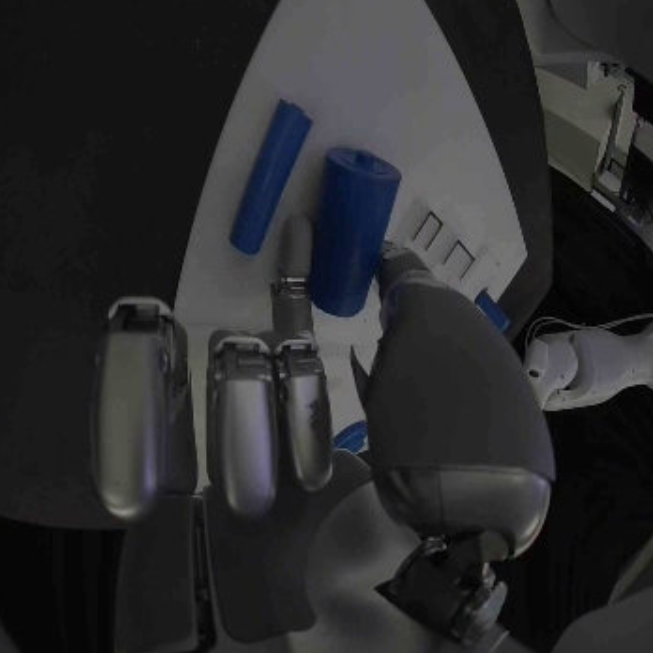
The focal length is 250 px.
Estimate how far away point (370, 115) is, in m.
0.108
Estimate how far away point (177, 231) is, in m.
0.097
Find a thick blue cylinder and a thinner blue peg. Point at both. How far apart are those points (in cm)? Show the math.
Thick blue cylinder: pixel (353, 229), depth ≈ 10.4 cm
Thinner blue peg: pixel (271, 177), depth ≈ 9.0 cm
Offset in the image plane ≈ 3.5 cm
Depth offset = 10.4 − 9.0 = 1.4 cm
Distance = √(offset in the image plane² + depth offset²) = √(3.5² + 1.4²) = 3.8 cm
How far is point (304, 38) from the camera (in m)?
0.078
